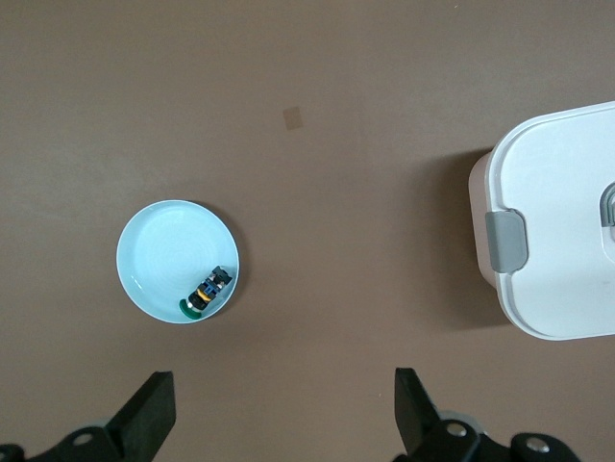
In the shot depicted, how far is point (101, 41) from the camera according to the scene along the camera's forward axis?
53.0cm

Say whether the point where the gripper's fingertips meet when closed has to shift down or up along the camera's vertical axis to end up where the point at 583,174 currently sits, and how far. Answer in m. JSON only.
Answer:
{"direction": "up", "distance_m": 0.122}

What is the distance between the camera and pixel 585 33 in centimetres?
49.0

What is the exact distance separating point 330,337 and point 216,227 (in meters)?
0.235

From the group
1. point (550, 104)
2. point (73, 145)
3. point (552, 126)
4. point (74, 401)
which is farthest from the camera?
point (74, 401)

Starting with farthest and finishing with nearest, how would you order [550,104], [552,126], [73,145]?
[73,145], [550,104], [552,126]

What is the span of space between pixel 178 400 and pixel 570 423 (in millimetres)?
603

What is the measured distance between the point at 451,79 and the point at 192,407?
2.047ft

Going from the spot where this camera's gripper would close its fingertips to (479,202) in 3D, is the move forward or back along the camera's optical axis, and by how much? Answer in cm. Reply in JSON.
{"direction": "forward", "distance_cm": 27.2}

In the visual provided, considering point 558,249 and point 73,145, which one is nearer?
point 558,249

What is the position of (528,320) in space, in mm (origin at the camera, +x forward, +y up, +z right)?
(385, -88, 227)

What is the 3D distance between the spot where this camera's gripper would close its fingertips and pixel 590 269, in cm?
36.5

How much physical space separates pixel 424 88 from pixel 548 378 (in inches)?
18.18

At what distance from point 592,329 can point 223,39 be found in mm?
574

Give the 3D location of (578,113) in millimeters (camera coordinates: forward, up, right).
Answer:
(362, 120, 263)

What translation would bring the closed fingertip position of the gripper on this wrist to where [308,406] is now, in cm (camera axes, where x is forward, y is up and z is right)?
(41.3, -20.4, 0.8)

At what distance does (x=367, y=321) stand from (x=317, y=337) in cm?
7.9

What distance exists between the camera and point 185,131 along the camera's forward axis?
0.538 metres

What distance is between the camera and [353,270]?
0.548 metres

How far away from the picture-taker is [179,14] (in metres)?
0.519

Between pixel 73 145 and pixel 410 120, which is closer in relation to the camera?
pixel 410 120

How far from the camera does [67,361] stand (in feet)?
1.946

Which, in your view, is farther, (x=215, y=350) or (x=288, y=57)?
(x=215, y=350)

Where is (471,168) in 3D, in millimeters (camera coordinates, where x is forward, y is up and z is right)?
(520, 93, 225)

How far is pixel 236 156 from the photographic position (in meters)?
0.538

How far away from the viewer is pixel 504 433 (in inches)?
22.18

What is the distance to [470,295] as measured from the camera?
1.776 feet
